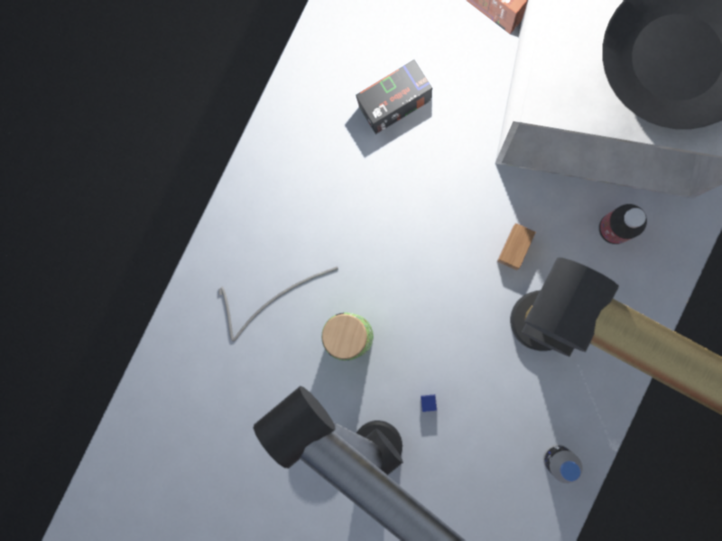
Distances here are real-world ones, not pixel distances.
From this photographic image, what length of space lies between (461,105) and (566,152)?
20.8cm

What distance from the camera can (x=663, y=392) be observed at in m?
2.119

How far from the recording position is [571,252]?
1353 mm

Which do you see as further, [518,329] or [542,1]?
[518,329]

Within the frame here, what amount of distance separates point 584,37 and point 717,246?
1.275 metres

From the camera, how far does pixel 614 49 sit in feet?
3.528

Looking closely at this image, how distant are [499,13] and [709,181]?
1.518 feet

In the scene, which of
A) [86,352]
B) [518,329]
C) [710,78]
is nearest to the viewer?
[710,78]

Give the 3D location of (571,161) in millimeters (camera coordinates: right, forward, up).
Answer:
(377, 1355, 195)

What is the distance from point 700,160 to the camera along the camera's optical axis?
4.287 ft

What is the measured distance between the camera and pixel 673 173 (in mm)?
1338

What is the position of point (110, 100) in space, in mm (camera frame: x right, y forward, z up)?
(-769, 2323, 522)

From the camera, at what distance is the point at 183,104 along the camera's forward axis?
230.2 cm

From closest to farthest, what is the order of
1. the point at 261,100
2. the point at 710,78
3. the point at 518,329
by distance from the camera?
the point at 710,78, the point at 518,329, the point at 261,100

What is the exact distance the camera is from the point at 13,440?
2264mm

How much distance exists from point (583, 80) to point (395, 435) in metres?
0.660

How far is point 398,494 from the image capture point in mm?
923

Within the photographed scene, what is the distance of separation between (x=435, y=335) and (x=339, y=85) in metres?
0.498

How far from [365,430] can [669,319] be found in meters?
0.567

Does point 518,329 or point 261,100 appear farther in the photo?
point 261,100

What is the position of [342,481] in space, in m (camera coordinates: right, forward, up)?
(-0.022, 0.904, -0.252)

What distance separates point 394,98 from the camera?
4.355ft

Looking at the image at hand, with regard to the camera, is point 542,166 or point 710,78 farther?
point 542,166
